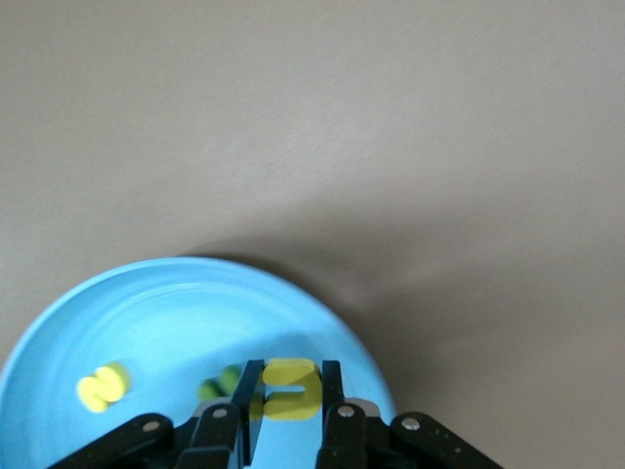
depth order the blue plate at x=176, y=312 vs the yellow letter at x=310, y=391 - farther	blue plate
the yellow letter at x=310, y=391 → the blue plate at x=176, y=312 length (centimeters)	8.4
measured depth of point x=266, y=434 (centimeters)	19.9
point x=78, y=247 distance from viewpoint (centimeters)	19.8
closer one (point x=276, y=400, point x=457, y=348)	point x=276, y=400
